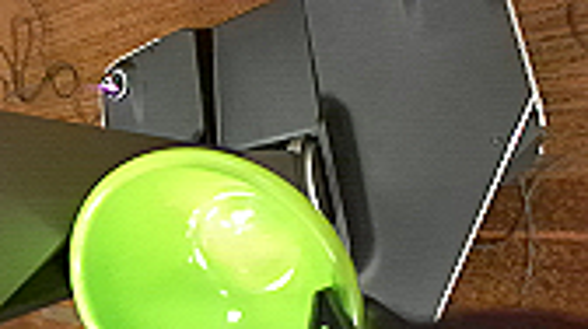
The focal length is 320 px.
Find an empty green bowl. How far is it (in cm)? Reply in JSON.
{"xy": [215, 246], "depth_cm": 15.7}
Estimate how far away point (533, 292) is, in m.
0.557
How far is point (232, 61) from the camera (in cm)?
52.9
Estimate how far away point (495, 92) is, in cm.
34.0
